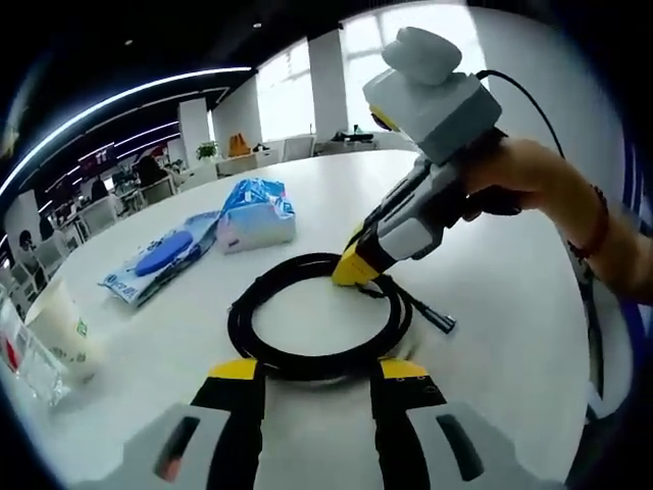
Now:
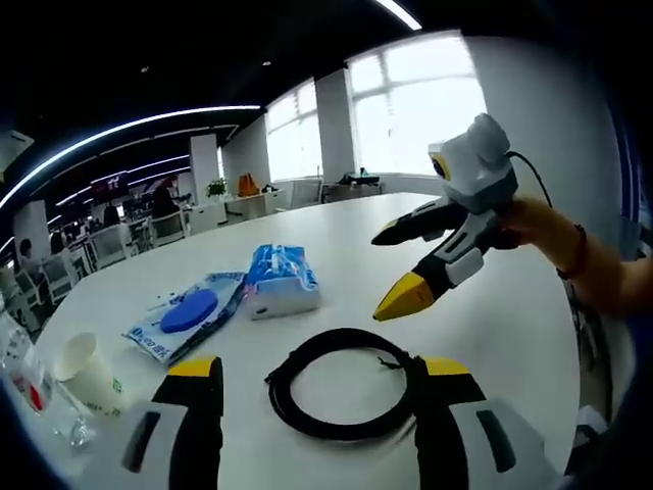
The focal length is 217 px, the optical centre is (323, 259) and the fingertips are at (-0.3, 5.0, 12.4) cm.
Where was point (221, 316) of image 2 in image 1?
[193, 253]
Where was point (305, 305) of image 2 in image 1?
[280, 236]
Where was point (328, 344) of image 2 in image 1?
[299, 272]
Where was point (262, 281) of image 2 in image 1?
[233, 209]
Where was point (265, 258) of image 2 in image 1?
[241, 191]
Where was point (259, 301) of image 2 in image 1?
[231, 232]
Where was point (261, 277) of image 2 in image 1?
[233, 205]
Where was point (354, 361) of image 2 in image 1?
[329, 289]
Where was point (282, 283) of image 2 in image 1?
[254, 210]
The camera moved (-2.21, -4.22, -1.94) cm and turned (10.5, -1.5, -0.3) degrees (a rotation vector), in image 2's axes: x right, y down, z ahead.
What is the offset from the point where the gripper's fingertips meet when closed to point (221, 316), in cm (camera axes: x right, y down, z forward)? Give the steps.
Same point in image 1: (193, 253)
Lens distortion: too large to triangulate
Depth by eye: about 26.6 cm
Right of the camera: about -13.9 cm
Down from the camera: about 7.8 cm
From the fingertips = (right, down, depth) - fingertips = (-13.9, 7.8, 26.6) - (-0.3, 5.0, 12.4) = (-13.6, 2.8, 14.2) cm
Between the fingers? no
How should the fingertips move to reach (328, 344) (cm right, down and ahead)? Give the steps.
Same point in image 1: (299, 272)
Lens distortion: too large to triangulate
Depth by eye: about 21.7 cm
Right of the camera: about 0.5 cm
Down from the camera: about 8.9 cm
From the fingertips = (right, down, depth) - fingertips = (0.5, 8.9, 21.7) - (-0.3, 5.0, 12.4) = (0.8, 3.9, 9.3) cm
Between the fingers? no
